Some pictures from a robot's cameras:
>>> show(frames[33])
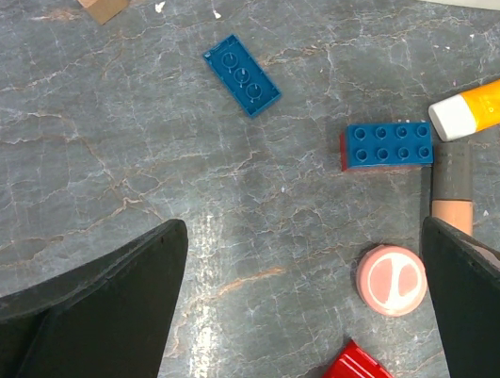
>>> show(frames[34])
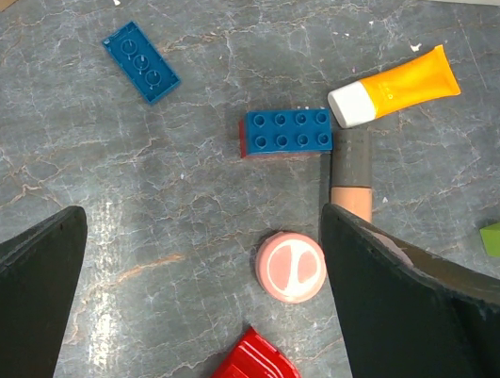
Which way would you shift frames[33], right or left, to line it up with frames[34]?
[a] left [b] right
a
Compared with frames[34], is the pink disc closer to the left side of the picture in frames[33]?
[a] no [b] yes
a
